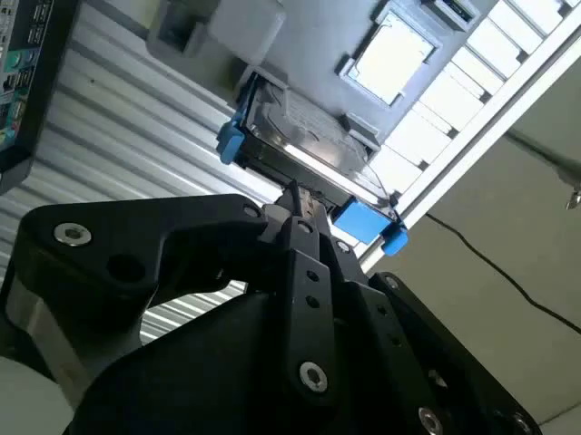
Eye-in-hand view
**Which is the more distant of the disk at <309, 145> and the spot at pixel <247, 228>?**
The disk at <309, 145> is deeper.

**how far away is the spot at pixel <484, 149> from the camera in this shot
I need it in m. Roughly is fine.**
Depth: 0.34 m.

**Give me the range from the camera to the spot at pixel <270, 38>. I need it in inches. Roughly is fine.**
Depth: 11 in.

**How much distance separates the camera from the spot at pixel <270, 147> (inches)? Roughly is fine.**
Maybe 7 in.

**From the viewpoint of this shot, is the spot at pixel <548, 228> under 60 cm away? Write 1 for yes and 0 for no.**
0

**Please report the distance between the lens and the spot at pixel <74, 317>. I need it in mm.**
The spot at pixel <74, 317> sits about 68 mm away.

